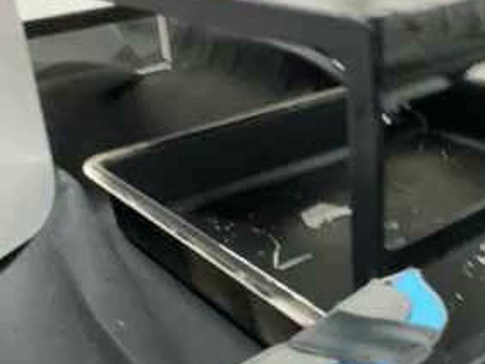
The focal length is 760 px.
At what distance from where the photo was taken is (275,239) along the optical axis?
440mm

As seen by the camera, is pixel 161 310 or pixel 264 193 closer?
pixel 161 310

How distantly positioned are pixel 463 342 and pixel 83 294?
0.170 m

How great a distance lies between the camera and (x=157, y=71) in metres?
0.825

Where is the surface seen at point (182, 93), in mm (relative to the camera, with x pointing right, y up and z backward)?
(-56, 83, -737)

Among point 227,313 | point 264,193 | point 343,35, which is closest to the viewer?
point 343,35

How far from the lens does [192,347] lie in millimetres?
351

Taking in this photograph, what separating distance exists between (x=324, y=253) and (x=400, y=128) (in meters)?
0.193

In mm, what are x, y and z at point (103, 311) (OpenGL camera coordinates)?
(-59, -56, -333)

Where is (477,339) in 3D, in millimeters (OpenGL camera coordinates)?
(102, -68, -323)

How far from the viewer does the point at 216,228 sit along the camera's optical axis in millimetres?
458

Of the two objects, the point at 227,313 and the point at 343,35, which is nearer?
the point at 343,35

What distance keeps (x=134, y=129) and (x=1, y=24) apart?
24.5cm

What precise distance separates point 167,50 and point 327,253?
1.642 feet

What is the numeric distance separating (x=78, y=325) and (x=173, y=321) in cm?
4.5

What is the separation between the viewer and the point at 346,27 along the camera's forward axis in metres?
0.232

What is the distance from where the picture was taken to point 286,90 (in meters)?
0.716

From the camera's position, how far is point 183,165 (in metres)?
0.482

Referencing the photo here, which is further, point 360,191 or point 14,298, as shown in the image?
point 14,298

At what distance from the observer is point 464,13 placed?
0.243 meters

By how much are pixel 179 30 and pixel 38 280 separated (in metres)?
0.502

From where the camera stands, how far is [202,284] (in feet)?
1.222

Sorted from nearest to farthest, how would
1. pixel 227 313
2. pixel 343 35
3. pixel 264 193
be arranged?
pixel 343 35
pixel 227 313
pixel 264 193
